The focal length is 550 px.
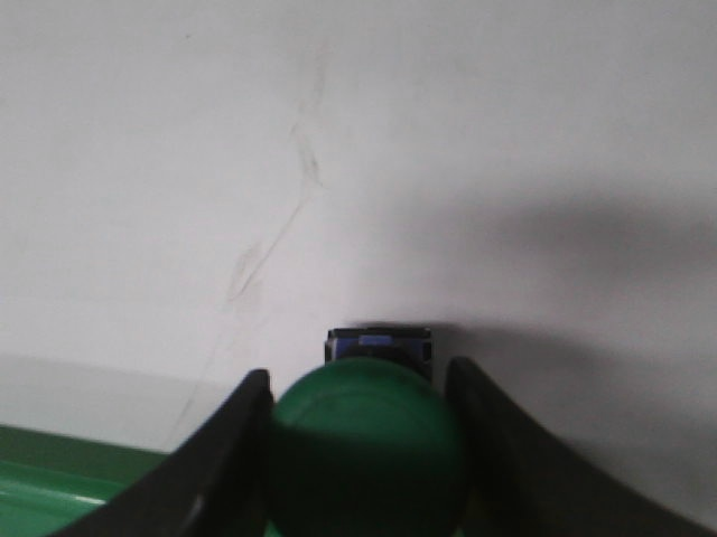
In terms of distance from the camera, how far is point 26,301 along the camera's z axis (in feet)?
0.624

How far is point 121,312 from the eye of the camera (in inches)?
7.31

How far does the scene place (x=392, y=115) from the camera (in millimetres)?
177

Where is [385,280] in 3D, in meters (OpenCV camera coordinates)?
(0.010, 0.008, 0.175)

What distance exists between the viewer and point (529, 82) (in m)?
0.172

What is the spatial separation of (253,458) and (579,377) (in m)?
0.113

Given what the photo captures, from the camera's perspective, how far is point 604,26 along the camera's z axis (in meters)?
0.170

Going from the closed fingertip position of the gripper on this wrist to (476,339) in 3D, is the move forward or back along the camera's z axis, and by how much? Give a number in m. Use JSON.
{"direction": "forward", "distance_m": 0.054}

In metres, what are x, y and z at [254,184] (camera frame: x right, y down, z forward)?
(-0.033, -0.024, 0.182)

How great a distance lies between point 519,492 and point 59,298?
170mm

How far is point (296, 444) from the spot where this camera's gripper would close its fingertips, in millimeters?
26

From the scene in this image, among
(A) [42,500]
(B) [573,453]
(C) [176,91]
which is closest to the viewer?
(B) [573,453]

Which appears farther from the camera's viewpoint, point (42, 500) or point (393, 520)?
point (42, 500)

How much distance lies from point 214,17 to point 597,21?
122mm

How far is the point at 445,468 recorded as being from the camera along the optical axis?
9.1 cm

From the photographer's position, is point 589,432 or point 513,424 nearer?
point 513,424

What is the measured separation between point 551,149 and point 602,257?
36mm

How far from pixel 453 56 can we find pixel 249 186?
77mm

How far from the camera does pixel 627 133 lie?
168mm

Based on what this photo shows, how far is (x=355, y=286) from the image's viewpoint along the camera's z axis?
6.94 inches

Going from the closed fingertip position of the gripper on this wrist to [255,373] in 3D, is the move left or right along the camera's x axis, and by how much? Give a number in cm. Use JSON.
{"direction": "left", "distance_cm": 2.3}

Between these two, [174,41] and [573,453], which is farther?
[174,41]

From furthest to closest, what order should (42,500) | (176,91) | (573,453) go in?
(176,91), (42,500), (573,453)

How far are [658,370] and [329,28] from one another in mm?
147

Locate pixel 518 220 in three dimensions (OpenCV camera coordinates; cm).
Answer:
(5.0, -1.1, 17.1)

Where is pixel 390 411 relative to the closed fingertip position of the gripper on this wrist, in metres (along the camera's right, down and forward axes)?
(0.003, -0.006, -0.023)

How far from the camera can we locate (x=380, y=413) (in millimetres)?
93
